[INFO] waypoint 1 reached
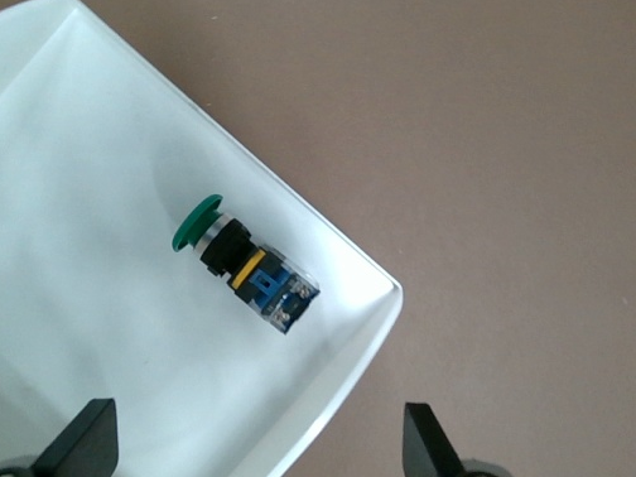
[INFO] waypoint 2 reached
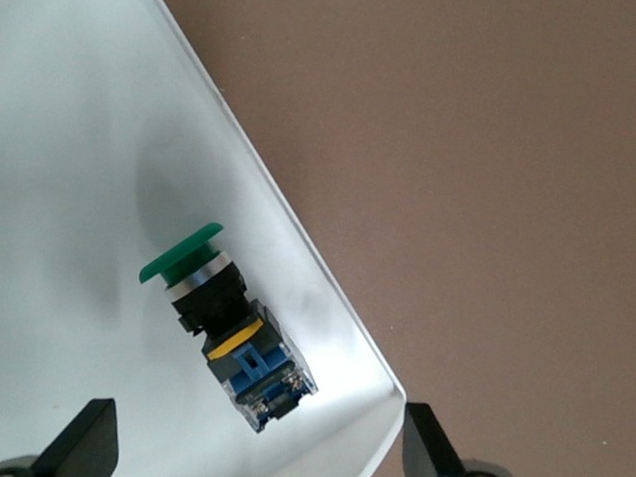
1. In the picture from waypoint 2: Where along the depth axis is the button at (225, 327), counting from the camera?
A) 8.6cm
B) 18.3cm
B)
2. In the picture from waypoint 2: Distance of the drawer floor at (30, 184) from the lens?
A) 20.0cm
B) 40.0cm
A)
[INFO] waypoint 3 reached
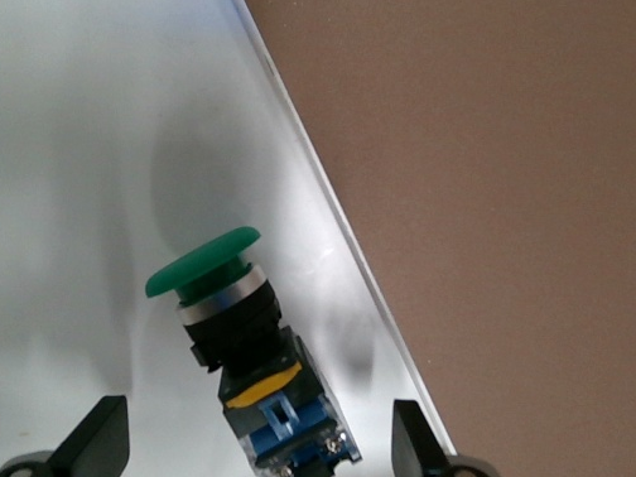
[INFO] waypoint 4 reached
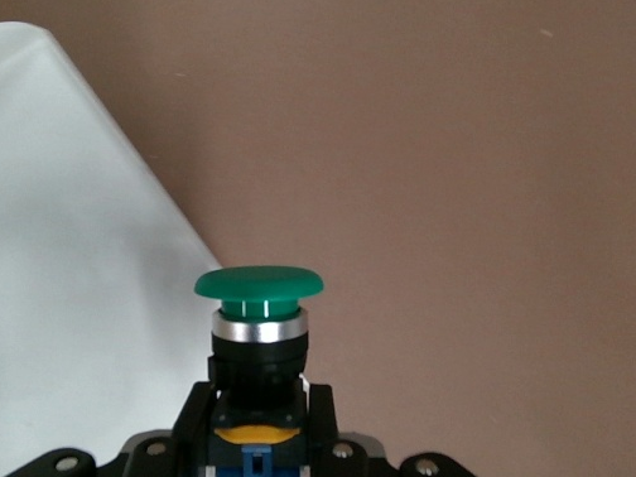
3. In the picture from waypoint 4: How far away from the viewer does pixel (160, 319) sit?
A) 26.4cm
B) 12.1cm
A)
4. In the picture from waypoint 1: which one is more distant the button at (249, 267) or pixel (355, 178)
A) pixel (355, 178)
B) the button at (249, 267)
A)
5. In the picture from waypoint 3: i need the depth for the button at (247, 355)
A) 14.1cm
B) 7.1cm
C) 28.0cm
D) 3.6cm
A)
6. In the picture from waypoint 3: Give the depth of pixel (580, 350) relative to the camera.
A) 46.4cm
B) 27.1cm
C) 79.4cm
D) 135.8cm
B)
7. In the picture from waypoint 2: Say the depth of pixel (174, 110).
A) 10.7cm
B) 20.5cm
B)
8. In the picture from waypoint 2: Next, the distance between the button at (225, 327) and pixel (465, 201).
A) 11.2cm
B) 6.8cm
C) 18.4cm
C)
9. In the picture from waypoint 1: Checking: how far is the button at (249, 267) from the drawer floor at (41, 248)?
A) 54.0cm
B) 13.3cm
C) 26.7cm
B)
